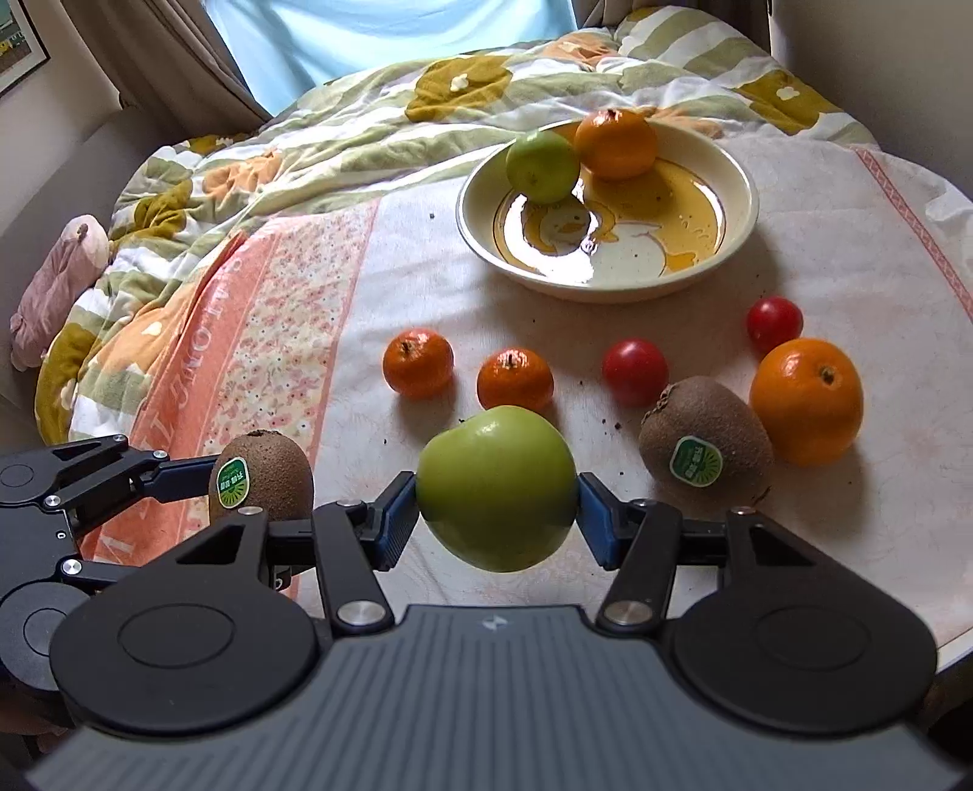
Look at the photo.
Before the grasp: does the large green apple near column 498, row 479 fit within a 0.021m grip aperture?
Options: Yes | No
No
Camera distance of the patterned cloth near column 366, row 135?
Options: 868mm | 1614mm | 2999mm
868mm
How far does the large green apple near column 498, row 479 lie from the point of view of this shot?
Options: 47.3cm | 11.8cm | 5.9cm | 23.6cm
11.8cm
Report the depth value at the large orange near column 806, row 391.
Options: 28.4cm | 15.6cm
15.6cm
